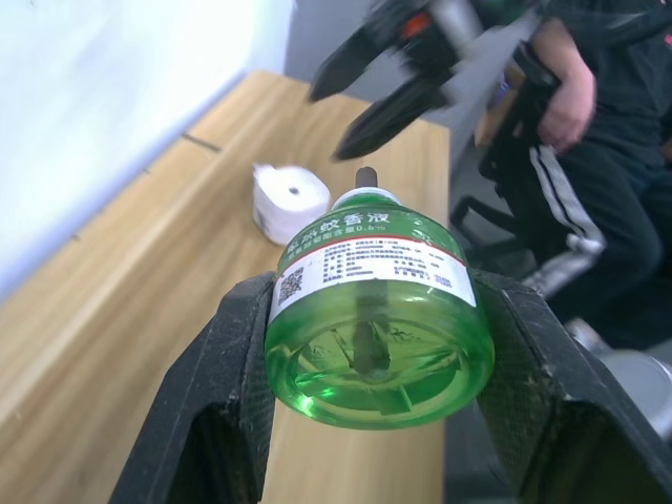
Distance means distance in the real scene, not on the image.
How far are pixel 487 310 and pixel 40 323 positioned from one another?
278mm

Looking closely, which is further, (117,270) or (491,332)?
(117,270)

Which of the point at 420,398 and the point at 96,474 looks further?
the point at 96,474

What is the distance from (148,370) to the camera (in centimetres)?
24.9

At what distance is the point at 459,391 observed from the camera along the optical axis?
7.9 cm

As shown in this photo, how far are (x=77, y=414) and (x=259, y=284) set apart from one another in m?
0.210

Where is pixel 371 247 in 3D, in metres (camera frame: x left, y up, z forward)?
(-0.006, 0.001, 0.073)

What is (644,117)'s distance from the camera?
2.997 ft

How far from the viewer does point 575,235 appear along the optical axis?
2.983ft

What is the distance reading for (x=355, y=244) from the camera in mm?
75

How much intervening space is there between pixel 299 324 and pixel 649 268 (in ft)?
3.471

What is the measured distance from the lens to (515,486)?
6.8cm

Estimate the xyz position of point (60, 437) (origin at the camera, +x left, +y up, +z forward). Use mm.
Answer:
(147, -100, 218)

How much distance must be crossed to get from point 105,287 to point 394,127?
8.65 inches

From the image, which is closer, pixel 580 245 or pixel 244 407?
pixel 244 407

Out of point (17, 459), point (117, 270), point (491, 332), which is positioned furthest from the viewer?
point (117, 270)

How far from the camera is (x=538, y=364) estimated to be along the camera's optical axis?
61 mm

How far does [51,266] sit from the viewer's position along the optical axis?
0.930 ft

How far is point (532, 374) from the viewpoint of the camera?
0.062 m

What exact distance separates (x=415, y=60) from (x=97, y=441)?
0.903 ft

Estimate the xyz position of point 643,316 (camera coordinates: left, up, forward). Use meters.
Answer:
(-0.691, -0.147, 0.911)

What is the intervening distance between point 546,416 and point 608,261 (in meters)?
1.012

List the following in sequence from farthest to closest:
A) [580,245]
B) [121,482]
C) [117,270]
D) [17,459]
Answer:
1. [580,245]
2. [117,270]
3. [17,459]
4. [121,482]
